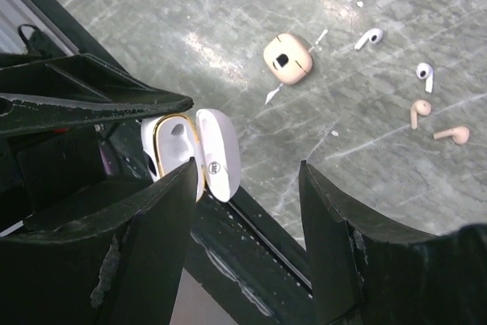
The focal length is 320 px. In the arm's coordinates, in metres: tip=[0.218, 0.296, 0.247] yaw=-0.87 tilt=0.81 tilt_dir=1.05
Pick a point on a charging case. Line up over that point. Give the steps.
Charging case: at (172, 140)
Going straight down, the gripper lands at: (323, 121)
Error right in the picture ≈ -0.038 m
Error up in the picture ≈ 0.012 m, after correcting for the viewing angle (in raw pixels, the point is below the landing spot)
Picture right, in the arm's axes = (cos(yaw), sin(yaw)) = (cos(-0.87), sin(-0.87)) = (0.645, -0.764)
Picture up, in the arm's axes = (-sin(yaw), cos(yaw)) = (0.764, 0.645)
Move = error right * picture right + error up * picture up = -0.038 * (0.645, -0.764) + 0.012 * (0.764, 0.645) = (-0.015, 0.037) m
Target = tip + move = (0.218, 0.296) + (-0.015, 0.037) = (0.203, 0.333) m
Distance to move = sqrt((-0.015)^2 + 0.037^2) = 0.040 m
Lined up before the move (within 0.02 m)? 0.040 >= 0.02, so no
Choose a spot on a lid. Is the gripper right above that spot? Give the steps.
Lid: at (215, 128)
Going straight down, the gripper lands at: (323, 121)
Error right in the picture ≈ -0.019 m
Error up in the picture ≈ 0.018 m, after correcting for the viewing angle (in raw pixels, the point is below the landing spot)
Picture right, in the arm's axes = (cos(yaw), sin(yaw)) = (cos(-0.87), sin(-0.87)) = (0.645, -0.764)
Picture up, in the arm's axes = (-sin(yaw), cos(yaw)) = (0.764, 0.645)
Move = error right * picture right + error up * picture up = -0.019 * (0.645, -0.764) + 0.018 * (0.764, 0.645) = (0.001, 0.026) m
Target = tip + move = (0.218, 0.296) + (0.001, 0.026) = (0.219, 0.322) m
Distance to move = sqrt(0.001^2 + 0.026^2) = 0.026 m
Lined up (within 0.02 m)? 0.026 >= 0.02, so no
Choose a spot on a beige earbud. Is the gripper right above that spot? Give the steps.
Beige earbud: at (421, 107)
Going straight down, the gripper lands at: (323, 121)
Error right in the picture ≈ 0.101 m
Error up in the picture ≈ 0.019 m
Picture right, in the arm's axes = (cos(yaw), sin(yaw)) = (cos(-0.87), sin(-0.87)) = (0.645, -0.764)
Picture up, in the arm's axes = (-sin(yaw), cos(yaw)) = (0.764, 0.645)
Move = error right * picture right + error up * picture up = 0.101 * (0.645, -0.764) + 0.019 * (0.764, 0.645) = (0.080, -0.065) m
Target = tip + move = (0.218, 0.296) + (0.080, -0.065) = (0.298, 0.231) m
Distance to move = sqrt(0.080^2 + (-0.065)^2) = 0.103 m
Lined up (within 0.02 m)? 0.103 >= 0.02, so no
